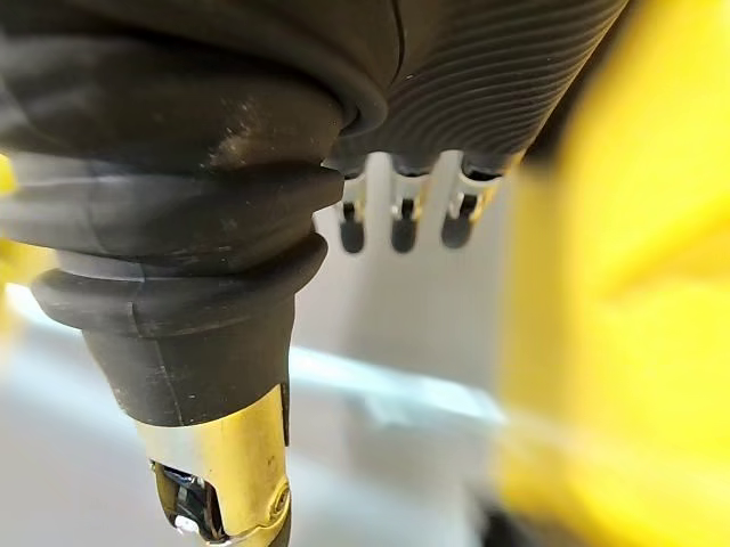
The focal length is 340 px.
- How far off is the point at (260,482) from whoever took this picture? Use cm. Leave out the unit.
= 8.3
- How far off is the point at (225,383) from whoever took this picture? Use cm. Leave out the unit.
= 6.9
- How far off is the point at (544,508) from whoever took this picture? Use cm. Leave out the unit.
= 20.8
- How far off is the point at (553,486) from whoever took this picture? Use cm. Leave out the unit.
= 20.9
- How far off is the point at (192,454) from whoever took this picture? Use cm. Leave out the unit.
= 7.3
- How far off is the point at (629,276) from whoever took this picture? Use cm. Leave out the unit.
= 18.8
